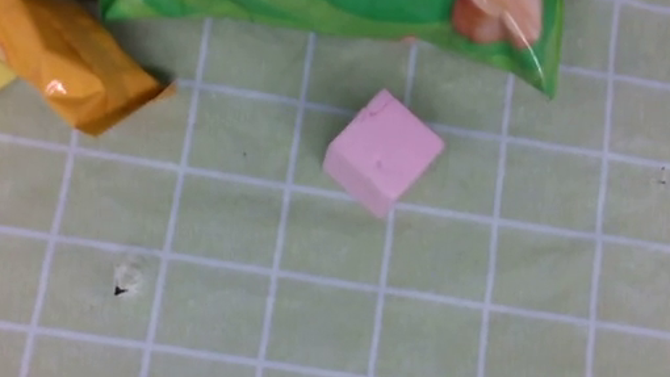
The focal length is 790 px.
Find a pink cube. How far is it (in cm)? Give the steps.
Position in the image: (382, 153)
Edge pixels: (347, 191), (414, 116)
Span in pixels = √((414 - 347)² + (191 - 116)²) = 101 px
Actual span ≈ 4.5 cm
Depth = focal length · actual span / span in pixels = 790 · 4.5 / 101 = 35.2 cm
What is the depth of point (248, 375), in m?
0.34
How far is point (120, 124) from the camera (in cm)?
35.4
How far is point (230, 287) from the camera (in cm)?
34.5
